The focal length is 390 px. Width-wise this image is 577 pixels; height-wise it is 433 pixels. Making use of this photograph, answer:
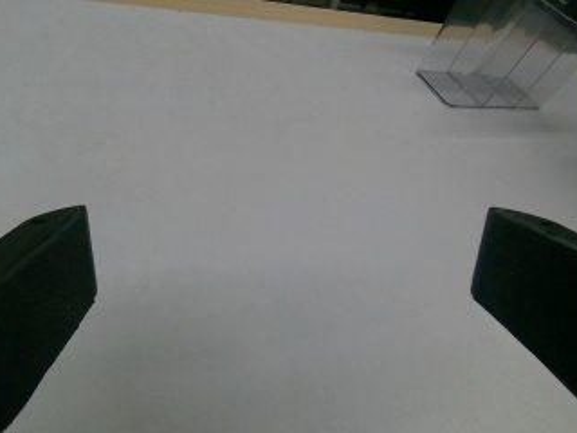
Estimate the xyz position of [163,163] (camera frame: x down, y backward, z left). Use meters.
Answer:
(-0.031, -0.220, 0.072)

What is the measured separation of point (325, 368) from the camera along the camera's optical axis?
171 millimetres

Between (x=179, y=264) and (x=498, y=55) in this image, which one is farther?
(x=498, y=55)

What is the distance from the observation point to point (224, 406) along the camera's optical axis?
14.8 cm

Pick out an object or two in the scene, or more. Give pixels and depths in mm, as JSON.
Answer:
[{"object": "box", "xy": [505, 55], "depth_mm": 354}]

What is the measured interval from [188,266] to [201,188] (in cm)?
5.1

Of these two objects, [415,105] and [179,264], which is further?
[415,105]

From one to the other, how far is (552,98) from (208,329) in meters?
0.470

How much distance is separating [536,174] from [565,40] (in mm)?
123

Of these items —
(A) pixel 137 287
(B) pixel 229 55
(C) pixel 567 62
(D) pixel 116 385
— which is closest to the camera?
(D) pixel 116 385

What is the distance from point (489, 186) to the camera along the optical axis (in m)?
0.302

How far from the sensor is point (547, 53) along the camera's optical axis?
358mm

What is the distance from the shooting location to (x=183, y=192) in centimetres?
21.1

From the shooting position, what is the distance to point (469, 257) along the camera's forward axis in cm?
24.4

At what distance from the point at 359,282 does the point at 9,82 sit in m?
0.239

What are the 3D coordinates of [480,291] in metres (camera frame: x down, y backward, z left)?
(0.018, -0.098, -0.046)

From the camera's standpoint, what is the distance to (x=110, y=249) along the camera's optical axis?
17.5 centimetres

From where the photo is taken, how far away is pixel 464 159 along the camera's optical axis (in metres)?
0.316
